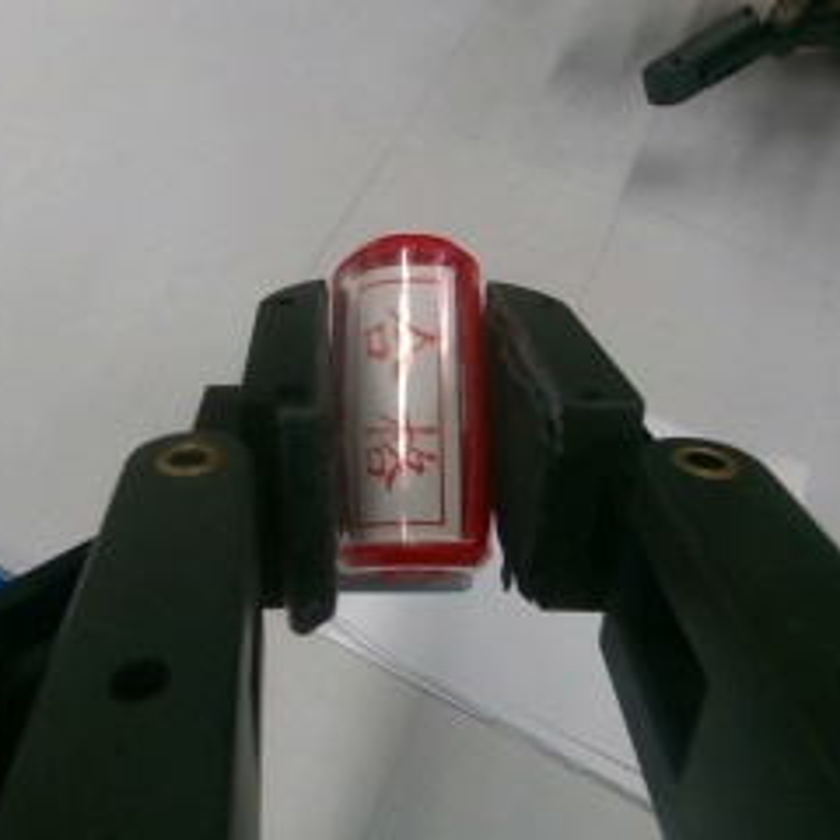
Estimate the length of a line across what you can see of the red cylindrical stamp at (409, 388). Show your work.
True span ≈ 4.7 cm
Endpoints: (403, 235), (417, 571)
Apparent span = √((417 − 403)² + (571 − 235)²) = 336 px
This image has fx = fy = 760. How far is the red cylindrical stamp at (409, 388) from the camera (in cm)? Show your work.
Depth = focal length × true span ÷ apparent span = 760 × 4.7 ÷ 336 = 10.6 cm
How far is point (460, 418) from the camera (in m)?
0.10
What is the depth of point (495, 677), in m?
0.20
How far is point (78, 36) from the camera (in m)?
0.31
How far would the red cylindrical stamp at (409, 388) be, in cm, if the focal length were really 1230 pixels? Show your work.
Depth = focal length × true span ÷ apparent span = 1230 × 4.7 ÷ 336 = 17.2 cm
